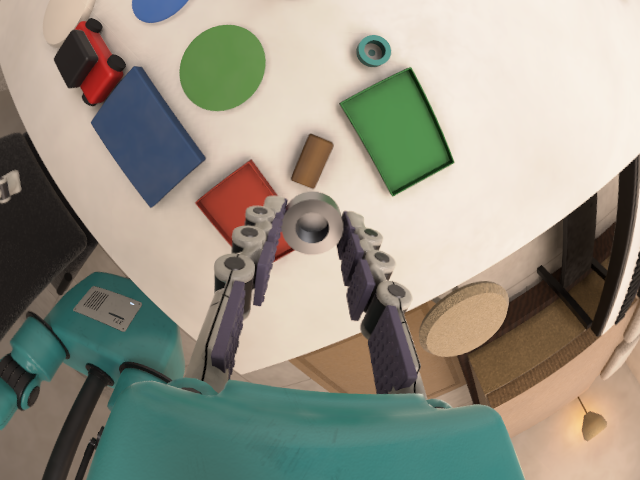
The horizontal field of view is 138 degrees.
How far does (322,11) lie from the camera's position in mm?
242

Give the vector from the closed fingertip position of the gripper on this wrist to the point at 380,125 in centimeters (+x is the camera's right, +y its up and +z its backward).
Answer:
(8.2, 14.4, -16.3)

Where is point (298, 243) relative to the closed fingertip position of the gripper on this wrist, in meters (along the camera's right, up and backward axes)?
(-0.008, -0.005, -0.009)

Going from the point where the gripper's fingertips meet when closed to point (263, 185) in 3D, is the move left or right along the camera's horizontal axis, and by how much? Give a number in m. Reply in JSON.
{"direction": "left", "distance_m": 0.073}

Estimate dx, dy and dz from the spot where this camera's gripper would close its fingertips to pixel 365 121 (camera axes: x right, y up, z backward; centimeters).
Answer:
(6.2, 14.7, -16.1)

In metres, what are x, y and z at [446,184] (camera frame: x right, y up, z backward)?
(0.188, 0.082, -0.358)

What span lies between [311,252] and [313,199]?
0.034m

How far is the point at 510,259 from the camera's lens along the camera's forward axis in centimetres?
137.6

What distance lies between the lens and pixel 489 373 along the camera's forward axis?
128.5 centimetres

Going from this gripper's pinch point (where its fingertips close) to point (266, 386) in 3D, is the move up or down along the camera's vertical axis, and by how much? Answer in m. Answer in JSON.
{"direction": "down", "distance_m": 0.032}

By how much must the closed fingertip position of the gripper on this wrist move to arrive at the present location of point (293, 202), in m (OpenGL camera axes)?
(-0.011, 0.019, -0.001)

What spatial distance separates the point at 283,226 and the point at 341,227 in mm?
34

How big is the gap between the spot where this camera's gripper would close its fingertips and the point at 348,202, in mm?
232

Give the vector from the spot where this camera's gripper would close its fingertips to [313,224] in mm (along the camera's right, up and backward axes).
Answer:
(0, 7, -18)

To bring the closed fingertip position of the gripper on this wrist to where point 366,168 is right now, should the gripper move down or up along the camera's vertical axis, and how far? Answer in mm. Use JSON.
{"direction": "up", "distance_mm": 94}

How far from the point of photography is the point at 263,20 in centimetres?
24.6

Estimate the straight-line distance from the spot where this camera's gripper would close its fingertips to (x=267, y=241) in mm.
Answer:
37

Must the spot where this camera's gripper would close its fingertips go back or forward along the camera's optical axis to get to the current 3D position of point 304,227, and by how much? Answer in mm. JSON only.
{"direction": "forward", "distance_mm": 19}

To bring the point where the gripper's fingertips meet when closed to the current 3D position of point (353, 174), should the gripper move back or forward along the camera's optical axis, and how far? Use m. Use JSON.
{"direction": "forward", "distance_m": 0.202}

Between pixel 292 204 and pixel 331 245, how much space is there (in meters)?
0.034
